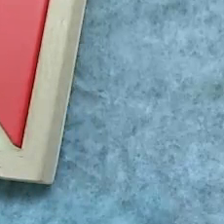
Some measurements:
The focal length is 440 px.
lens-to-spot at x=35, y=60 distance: 16.2 centimetres.
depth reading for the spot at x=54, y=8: 16.5 centimetres.
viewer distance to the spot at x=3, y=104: 16.0 centimetres.
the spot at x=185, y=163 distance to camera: 13.9 centimetres.
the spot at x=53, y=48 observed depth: 16.0 centimetres.
